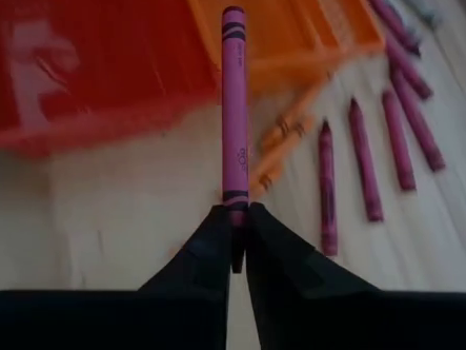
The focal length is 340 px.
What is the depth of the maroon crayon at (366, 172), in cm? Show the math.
True size ≈ 9.0 cm
Endpoints: (352, 97), (376, 220)
Size in the image = √((376 − 352)² + (220 − 97)²) = 125 px
Distance from the camera = focal length × true size ÷ size in the image = 340 × 9.0 ÷ 125 = 24.5 cm
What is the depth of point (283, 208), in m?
0.21
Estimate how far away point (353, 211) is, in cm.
22.1
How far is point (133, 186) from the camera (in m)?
0.19
